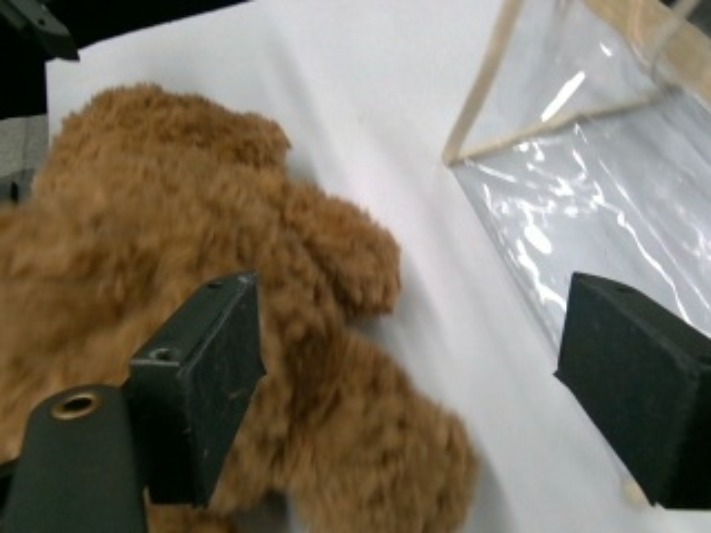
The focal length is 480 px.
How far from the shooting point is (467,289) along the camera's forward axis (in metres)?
0.300

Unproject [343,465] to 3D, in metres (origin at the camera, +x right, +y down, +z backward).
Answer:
(-0.005, 0.075, -0.181)

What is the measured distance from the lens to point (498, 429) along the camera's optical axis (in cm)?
25.2

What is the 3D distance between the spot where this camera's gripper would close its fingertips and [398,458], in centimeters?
9.8

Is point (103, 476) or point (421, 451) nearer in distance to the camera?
point (103, 476)

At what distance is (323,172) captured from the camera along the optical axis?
0.369 metres

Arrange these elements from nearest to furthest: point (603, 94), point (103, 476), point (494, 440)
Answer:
1. point (103, 476)
2. point (494, 440)
3. point (603, 94)

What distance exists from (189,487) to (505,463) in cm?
21.1

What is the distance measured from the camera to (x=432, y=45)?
44.2cm

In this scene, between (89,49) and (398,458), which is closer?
(398,458)

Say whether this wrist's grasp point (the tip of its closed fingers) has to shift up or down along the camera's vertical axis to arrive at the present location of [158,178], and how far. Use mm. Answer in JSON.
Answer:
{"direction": "up", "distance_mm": 41}

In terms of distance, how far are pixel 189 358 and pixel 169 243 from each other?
102mm

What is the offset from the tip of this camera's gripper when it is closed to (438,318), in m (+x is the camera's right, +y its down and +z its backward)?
(0.040, 0.023, -0.179)

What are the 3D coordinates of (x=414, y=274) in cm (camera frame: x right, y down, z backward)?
(3.8, 0.5, -31.0)

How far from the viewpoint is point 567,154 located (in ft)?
1.151

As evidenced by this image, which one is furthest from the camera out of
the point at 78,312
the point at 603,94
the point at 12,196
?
the point at 12,196

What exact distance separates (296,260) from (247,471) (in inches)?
3.13

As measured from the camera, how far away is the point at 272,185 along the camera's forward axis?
0.226 metres

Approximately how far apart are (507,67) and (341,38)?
160 mm

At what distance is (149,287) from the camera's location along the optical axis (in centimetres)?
15.8

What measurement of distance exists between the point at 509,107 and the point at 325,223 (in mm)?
235

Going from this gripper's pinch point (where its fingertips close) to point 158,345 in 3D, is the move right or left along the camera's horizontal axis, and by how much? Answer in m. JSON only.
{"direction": "left", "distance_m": 0.040}

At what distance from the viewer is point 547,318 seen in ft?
0.926

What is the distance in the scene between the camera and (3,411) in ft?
0.491

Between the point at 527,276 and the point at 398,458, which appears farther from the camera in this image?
the point at 527,276

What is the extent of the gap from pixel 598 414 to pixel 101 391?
83 mm

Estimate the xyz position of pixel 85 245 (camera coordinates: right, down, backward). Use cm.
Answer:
(-8.3, -0.6, -15.0)
